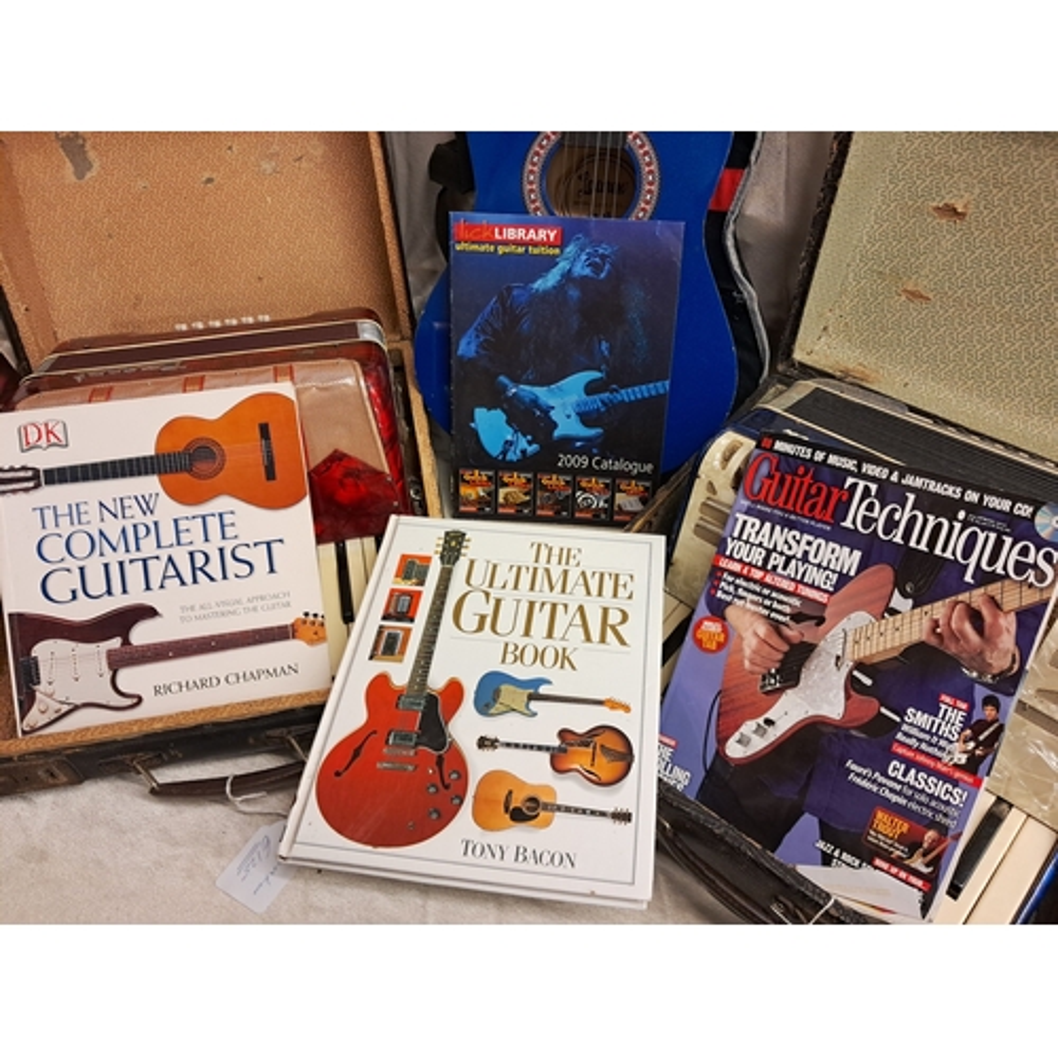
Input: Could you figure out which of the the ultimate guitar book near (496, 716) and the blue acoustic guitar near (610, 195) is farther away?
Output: the blue acoustic guitar
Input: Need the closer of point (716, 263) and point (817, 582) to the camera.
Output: point (817, 582)
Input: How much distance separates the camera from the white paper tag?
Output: approximately 92.3 cm
